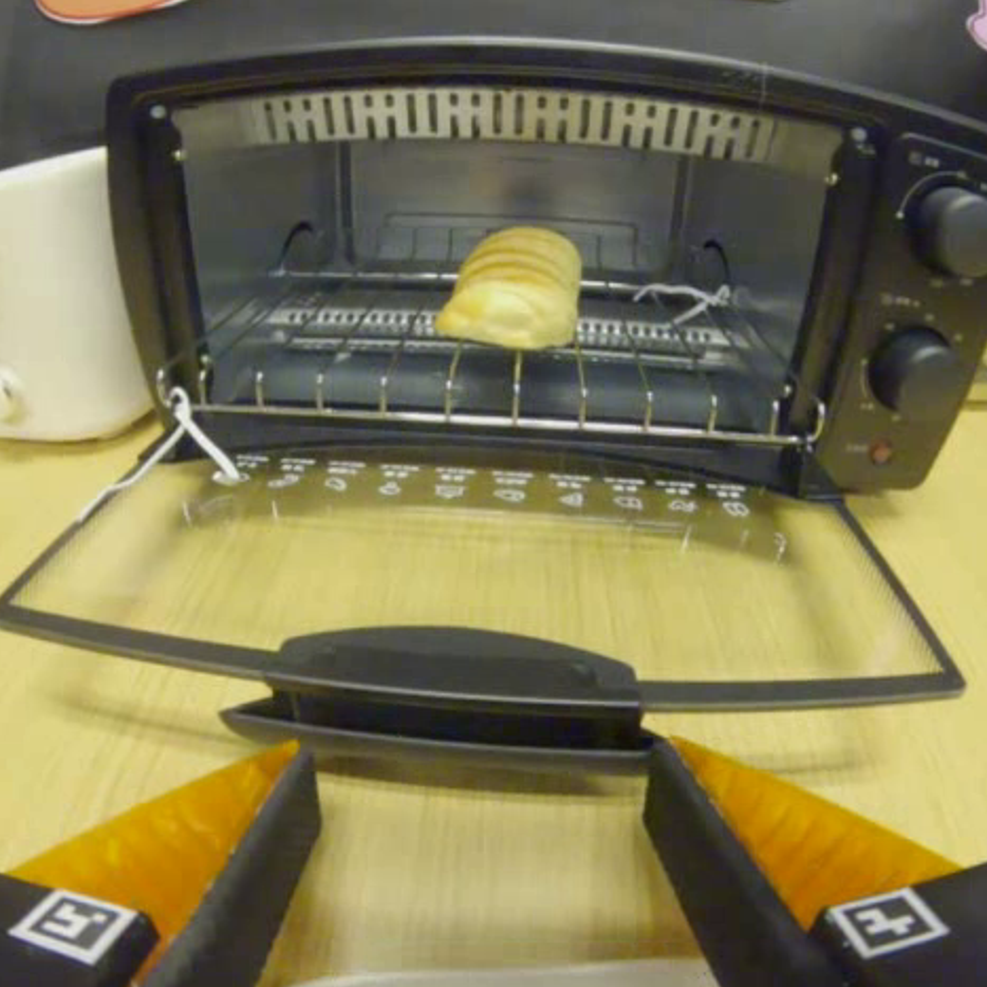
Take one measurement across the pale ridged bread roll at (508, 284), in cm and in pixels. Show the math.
Physical span: about 4.2 cm
Endpoints: (460, 276), (577, 296)
Span in the image = sqrt((577 - 460)^2 + (296 - 276)^2) = 119 px
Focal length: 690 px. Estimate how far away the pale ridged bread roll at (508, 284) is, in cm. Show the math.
Distance = focal length * physical span / span in the image = 690 * 4.2 / 119 = 24.4 cm
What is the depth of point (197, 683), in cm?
18.4
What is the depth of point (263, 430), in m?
0.259
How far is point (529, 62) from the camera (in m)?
0.162
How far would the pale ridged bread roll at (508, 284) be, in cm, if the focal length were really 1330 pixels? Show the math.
Distance = focal length * physical span / span in the image = 1330 * 4.2 / 119 = 46.9 cm
